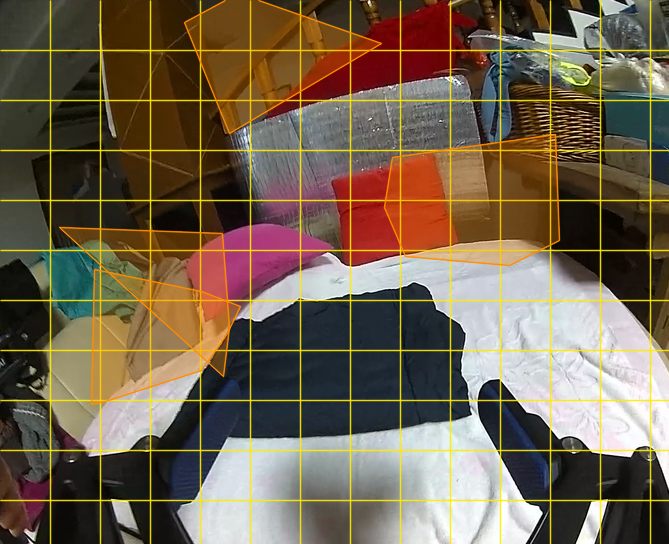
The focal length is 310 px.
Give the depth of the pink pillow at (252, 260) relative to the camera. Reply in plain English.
In this image, the depth of the pink pillow at (252, 260) is roughly 822mm.
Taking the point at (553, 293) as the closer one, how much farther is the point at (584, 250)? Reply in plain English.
The front-to-back separation from the point at (553, 293) back to the point at (584, 250) is 292mm.
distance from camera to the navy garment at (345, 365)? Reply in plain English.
The estimated depth of the navy garment at (345, 365) from the camera is 475mm.
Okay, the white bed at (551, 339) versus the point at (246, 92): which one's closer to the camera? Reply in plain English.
From the camera's viewpoint, the closer of the white bed at (551, 339) and the point at (246, 92) is the white bed at (551, 339).
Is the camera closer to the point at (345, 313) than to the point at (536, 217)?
yes
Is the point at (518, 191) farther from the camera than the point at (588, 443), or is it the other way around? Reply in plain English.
When the point at (518, 191) and the point at (588, 443) are compared by camera distance, the farther is the point at (518, 191).
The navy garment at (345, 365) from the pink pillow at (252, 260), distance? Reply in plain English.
A straight line from the navy garment at (345, 365) to the pink pillow at (252, 260) would be 461mm long.
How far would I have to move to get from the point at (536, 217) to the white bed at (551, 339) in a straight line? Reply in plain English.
As the crow flies, the point at (536, 217) to the white bed at (551, 339) is 873mm.
